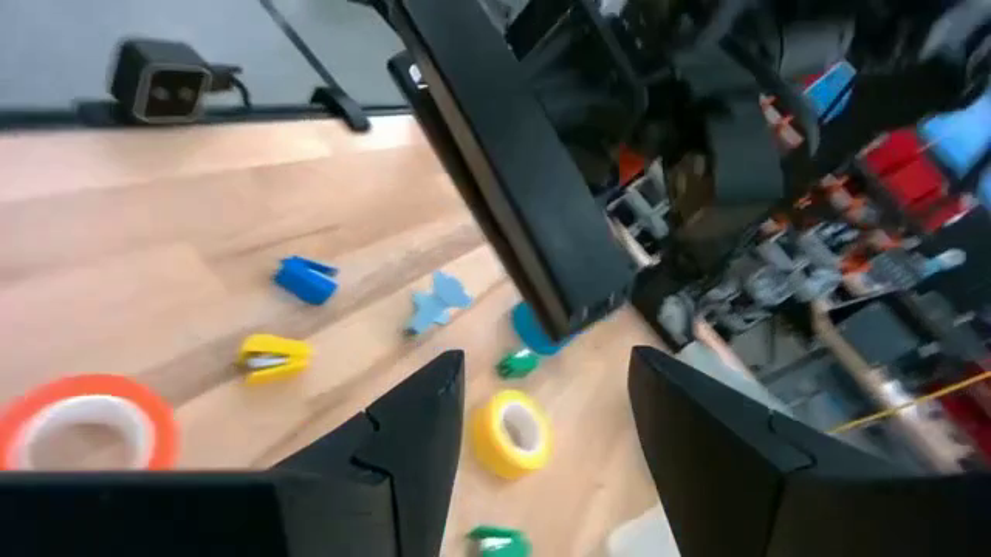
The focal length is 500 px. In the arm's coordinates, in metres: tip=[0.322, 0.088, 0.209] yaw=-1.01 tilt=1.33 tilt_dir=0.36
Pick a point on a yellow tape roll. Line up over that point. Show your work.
Yellow tape roll: at (500, 447)
Spot straight below the gripper: below the image
Offset right in the image ~ 0.136 m
Offset up in the image ~ 0.127 m
Image right, in the arm's axes = (cos(yaw), sin(yaw)) = (cos(-1.01), sin(-1.01)) = (0.532, -0.847)
Image up, in the arm's axes = (-sin(yaw), cos(yaw)) = (0.847, 0.532)
Move = offset right * image right + offset up * image up = 0.136 * (0.532, -0.847) + 0.127 * (0.847, 0.532) = (0.180, -0.048) m
Target = tip + move = (0.322, 0.088) + (0.180, -0.048) = (0.502, 0.040) m
Length of the move = sqrt(0.180**2 + (-0.048)**2) = 0.186 m
Already lined up (within 0.02 m)? 0.186 >= 0.02, so no
